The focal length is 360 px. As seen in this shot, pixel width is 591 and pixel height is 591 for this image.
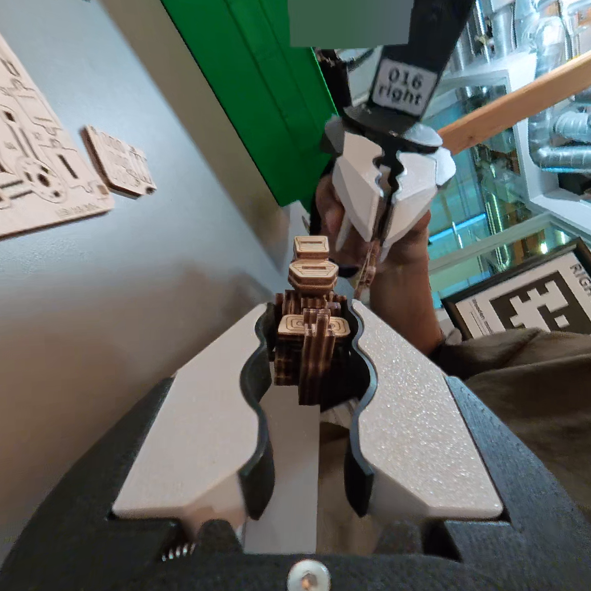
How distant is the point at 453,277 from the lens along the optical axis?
4.605 meters

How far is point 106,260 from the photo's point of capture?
0.148m

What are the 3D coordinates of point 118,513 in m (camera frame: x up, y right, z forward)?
(-0.038, -0.031, 0.060)

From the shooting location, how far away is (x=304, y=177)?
42.3 centimetres

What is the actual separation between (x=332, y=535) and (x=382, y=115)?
0.296m

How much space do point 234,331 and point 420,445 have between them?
0.211ft

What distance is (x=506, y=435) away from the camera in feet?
0.237

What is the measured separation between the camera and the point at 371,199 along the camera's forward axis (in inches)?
7.35

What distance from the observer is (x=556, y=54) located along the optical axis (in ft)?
10.613

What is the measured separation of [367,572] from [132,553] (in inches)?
1.46

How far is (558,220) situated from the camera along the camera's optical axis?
3.512m

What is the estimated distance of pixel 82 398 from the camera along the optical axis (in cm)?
11.1

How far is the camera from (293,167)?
0.419 metres

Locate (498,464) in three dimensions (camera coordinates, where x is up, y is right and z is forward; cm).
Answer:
(-3.4, 4.1, 6.6)

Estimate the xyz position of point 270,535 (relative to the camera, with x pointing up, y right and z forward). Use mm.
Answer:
(-117, -12, 161)
